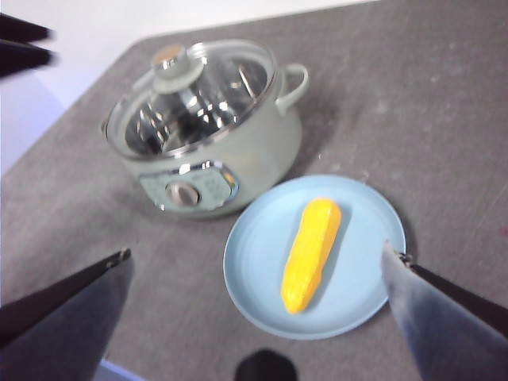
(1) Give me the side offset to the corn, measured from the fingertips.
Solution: right by 5.3 centimeters
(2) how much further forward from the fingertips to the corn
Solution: 20.4 centimeters
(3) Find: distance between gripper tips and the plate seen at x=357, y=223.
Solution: 30.2 centimeters
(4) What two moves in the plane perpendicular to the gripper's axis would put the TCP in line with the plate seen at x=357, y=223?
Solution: right by 11.3 centimeters; down by 11.4 centimeters
